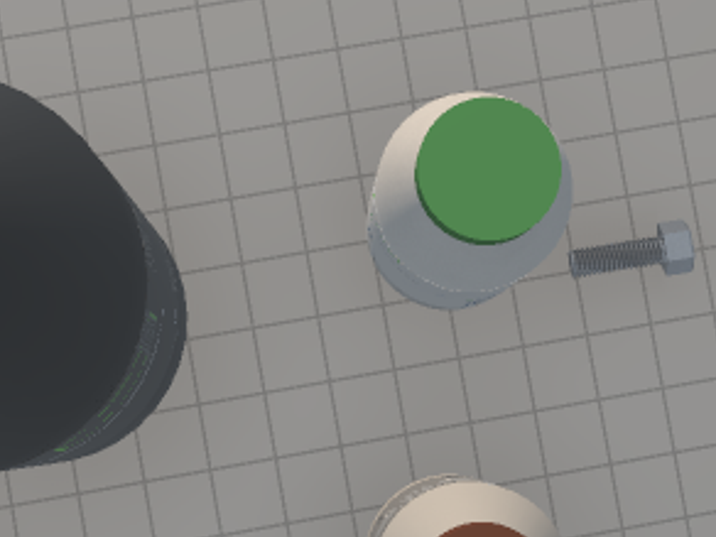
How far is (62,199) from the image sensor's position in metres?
0.410

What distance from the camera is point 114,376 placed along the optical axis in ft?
1.463

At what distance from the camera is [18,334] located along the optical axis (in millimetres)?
397

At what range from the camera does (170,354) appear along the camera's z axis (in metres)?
0.566

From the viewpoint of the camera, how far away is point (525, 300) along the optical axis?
0.617m

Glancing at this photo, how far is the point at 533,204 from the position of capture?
47.6 centimetres
